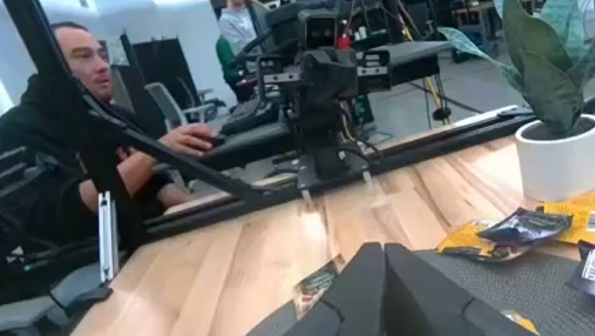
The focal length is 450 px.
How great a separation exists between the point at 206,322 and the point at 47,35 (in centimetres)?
50.7

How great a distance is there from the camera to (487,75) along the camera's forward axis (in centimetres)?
467.1

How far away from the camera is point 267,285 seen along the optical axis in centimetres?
51.2

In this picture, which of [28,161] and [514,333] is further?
[28,161]

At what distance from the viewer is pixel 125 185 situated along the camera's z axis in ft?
2.543

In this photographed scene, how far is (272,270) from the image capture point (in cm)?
54.5

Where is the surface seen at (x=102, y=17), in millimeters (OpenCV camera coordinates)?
(-1522, -1180, 3705)

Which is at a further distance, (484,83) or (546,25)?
(484,83)

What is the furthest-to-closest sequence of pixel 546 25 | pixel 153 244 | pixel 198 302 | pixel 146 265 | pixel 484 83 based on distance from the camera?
pixel 484 83 > pixel 153 244 > pixel 146 265 > pixel 198 302 > pixel 546 25

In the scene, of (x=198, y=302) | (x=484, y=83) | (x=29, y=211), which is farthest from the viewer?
(x=484, y=83)

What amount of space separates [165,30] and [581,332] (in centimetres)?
402.9

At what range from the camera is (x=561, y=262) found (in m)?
0.373

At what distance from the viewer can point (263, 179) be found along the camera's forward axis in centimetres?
91.7

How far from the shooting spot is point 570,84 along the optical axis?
1.431 feet

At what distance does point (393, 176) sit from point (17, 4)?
0.615m

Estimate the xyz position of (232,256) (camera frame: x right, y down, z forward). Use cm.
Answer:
(-8.8, 12.4, 62.6)

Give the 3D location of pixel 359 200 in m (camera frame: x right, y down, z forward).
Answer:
(0.095, 0.049, 0.669)

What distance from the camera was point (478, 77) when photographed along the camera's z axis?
473.0 cm

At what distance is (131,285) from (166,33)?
360.6cm

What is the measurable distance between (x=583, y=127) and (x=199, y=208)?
2.034ft

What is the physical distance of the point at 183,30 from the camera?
155.67 inches

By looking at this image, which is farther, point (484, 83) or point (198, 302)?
point (484, 83)

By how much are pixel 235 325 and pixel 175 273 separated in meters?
0.207
